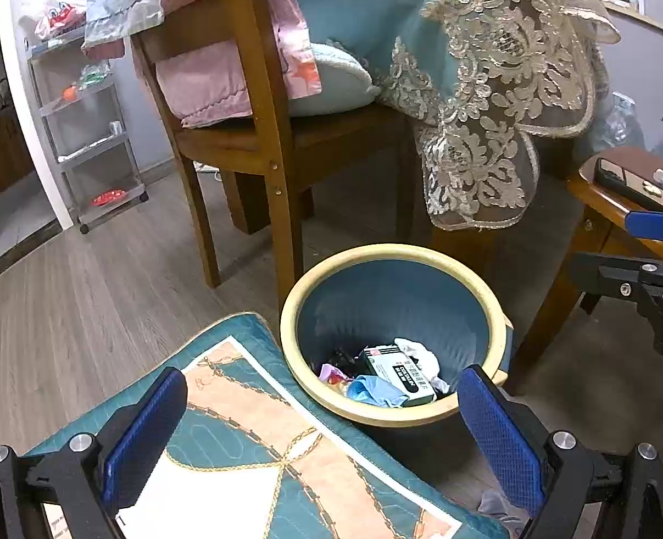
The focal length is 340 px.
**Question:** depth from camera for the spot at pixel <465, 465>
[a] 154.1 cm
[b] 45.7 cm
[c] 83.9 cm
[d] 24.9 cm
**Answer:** b

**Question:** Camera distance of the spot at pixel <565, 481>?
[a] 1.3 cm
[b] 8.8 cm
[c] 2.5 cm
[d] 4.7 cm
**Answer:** d

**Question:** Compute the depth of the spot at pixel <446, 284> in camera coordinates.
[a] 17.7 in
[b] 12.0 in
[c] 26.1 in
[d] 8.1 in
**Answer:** a

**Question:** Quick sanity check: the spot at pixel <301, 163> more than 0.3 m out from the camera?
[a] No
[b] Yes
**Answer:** b

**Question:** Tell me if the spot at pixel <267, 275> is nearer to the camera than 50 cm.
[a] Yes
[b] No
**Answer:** b

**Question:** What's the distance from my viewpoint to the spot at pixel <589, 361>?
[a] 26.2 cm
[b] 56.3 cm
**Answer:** b

